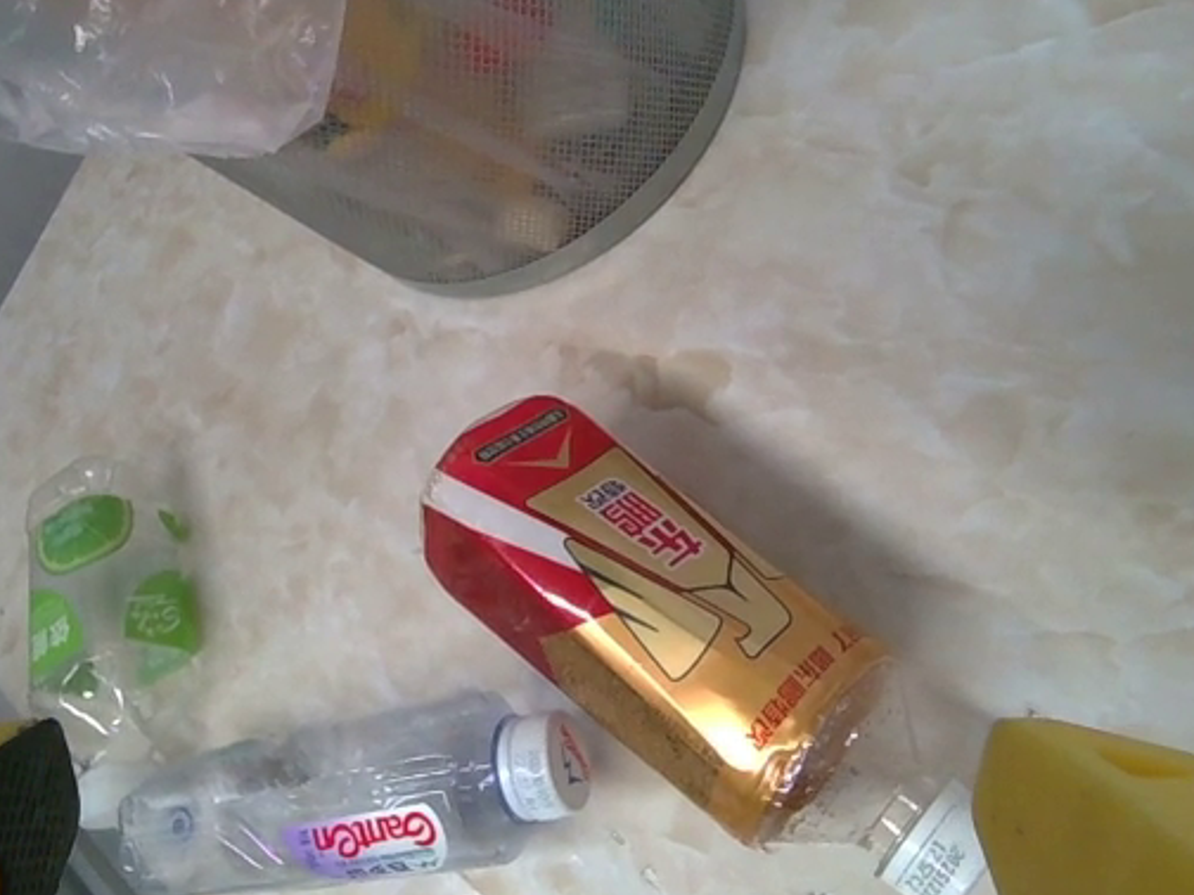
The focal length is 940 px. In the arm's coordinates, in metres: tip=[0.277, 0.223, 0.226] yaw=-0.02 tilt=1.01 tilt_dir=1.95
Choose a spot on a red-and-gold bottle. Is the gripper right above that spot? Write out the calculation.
Red-and-gold bottle: pixel (673, 630)
Spot straight below the gripper: (891, 816)
Error right in the image ~ -0.042 m
Error up in the image ~ 0.045 m
Image right, in the arm's axes = (cos(yaw), sin(yaw)) = (cos(-0.02), sin(-0.02)) = (1.000, -0.020)
Image up, in the arm's axes = (-sin(yaw), cos(yaw)) = (0.020, 1.000)
Move = error right * image right + error up * image up = -0.042 * (1.000, -0.020) + 0.045 * (0.020, 1.000) = (-0.041, 0.046) m
Target = tip + move = (0.277, 0.223) + (-0.041, 0.046) = (0.236, 0.269) m
Distance to move = sqrt((-0.041)**2 + 0.046**2) = 0.062 m
Lined up (within 0.02 m)? 0.062 >= 0.02, so no
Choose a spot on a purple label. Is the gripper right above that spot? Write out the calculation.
Purple label: pixel (344, 827)
Spot straight below the gripper: (891, 816)
Error right in the image ~ -0.165 m
Error up in the image ~ 0.000 m
Image right, in the arm's axes = (cos(yaw), sin(yaw)) = (cos(-0.02), sin(-0.02)) = (1.000, -0.020)
Image up, in the arm's axes = (-sin(yaw), cos(yaw)) = (0.020, 1.000)
Move = error right * image right + error up * image up = -0.165 * (1.000, -0.020) + 0.000 * (0.020, 1.000) = (-0.165, 0.003) m
Target = tip + move = (0.277, 0.223) + (-0.165, 0.003) = (0.112, 0.226) m
Distance to move = sqrt((-0.165)**2 + 0.003**2) = 0.165 m
Lined up (within 0.02 m)? 0.165 >= 0.02, so no
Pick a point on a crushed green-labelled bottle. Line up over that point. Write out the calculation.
Crushed green-labelled bottle: pixel (105, 595)
Spot straight below the gripper: (891, 816)
Error right in the image ~ -0.309 m
Error up in the image ~ 0.093 m
Image right, in the arm's axes = (cos(yaw), sin(yaw)) = (cos(-0.02), sin(-0.02)) = (1.000, -0.020)
Image up, in the arm's axes = (-sin(yaw), cos(yaw)) = (0.020, 1.000)
Move = error right * image right + error up * image up = -0.309 * (1.000, -0.020) + 0.093 * (0.020, 1.000) = (-0.307, 0.099) m
Target = tip + move = (0.277, 0.223) + (-0.307, 0.099) = (-0.030, 0.322) m
Distance to move = sqrt((-0.307)**2 + 0.099**2) = 0.323 m
Already lined up (within 0.02 m)? 0.323 >= 0.02, so no
